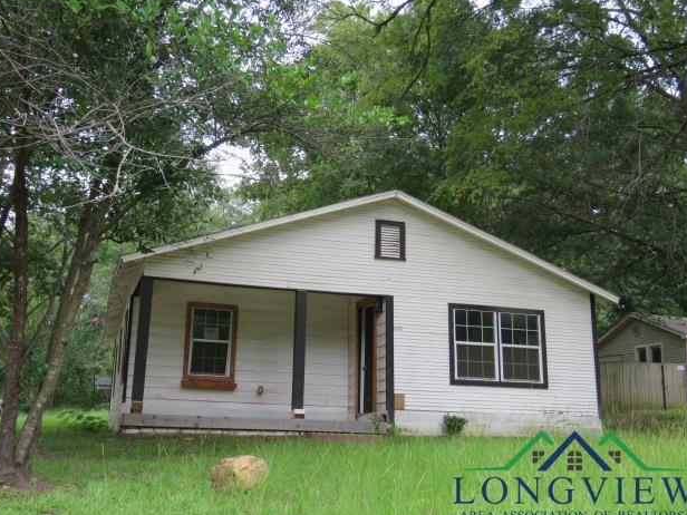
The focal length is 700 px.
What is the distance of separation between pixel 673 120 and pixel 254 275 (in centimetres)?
1058

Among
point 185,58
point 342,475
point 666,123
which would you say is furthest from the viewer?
point 666,123

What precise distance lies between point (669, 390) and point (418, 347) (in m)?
15.6

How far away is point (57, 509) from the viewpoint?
5.87m

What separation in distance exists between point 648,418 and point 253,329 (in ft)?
33.9

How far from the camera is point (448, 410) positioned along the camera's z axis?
43.2 ft

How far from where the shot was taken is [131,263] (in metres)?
12.1

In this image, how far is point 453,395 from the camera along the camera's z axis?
43.7ft

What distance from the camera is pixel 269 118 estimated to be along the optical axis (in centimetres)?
897

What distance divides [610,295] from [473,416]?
4.02 metres

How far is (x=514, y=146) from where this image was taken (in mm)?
13504

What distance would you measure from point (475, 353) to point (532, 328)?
4.55 ft

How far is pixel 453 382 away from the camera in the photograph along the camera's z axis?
13.4m

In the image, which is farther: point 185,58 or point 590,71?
point 590,71

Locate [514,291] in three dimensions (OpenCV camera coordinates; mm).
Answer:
(3442, 684, 14125)

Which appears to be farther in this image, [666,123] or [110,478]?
[666,123]

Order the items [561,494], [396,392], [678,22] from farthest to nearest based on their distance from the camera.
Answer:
[396,392], [678,22], [561,494]

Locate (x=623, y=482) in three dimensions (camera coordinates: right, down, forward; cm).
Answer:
(237, 190, 595)

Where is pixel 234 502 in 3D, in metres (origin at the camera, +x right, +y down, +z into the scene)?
(-0.91, 2.05, 5.88)

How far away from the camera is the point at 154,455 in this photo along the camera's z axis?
934cm

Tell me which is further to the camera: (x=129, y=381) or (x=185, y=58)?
(x=129, y=381)

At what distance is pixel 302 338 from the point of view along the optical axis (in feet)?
40.6

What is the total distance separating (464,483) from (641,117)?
38.8ft
